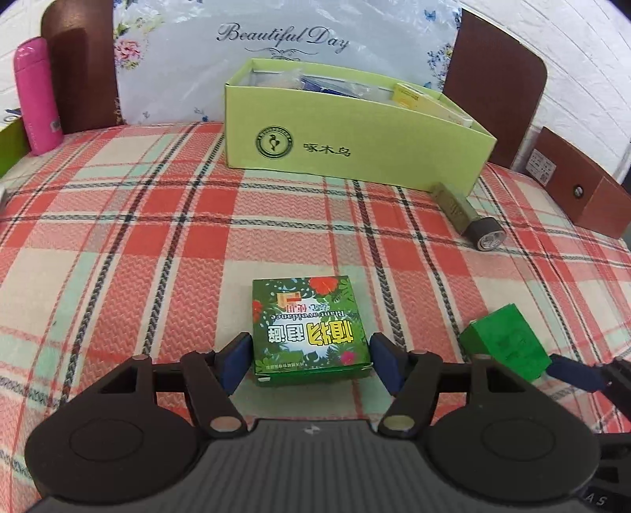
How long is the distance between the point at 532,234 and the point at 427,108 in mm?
215

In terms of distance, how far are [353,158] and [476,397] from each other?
0.833ft

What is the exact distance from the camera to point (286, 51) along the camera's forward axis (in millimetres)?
311

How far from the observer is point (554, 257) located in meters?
0.286

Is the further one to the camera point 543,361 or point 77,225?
point 77,225

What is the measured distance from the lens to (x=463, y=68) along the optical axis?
325 millimetres

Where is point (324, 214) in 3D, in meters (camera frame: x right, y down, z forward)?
(0.012, -0.045, 0.249)

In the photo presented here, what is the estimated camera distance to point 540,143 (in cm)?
40.8

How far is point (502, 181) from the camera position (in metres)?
0.377

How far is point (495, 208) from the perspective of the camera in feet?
1.058

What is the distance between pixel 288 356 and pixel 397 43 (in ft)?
1.344

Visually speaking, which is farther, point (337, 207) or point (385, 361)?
point (337, 207)

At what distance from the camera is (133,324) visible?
15.7 cm

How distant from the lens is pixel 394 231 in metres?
0.251

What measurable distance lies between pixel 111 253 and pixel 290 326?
155 millimetres

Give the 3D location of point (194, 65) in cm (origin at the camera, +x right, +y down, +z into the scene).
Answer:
(-16.0, -27.5, 30.7)

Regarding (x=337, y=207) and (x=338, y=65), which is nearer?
(x=337, y=207)
